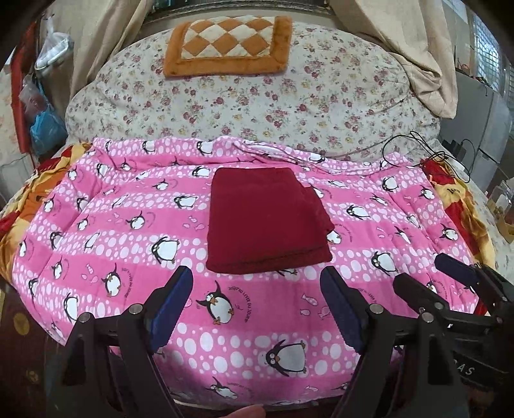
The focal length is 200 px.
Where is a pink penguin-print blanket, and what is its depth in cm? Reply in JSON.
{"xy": [112, 231], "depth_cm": 32.0}
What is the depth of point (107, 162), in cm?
49.7
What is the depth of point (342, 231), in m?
0.348
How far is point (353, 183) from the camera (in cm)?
51.5
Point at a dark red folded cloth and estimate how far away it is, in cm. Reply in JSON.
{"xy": [267, 222], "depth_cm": 31.6}
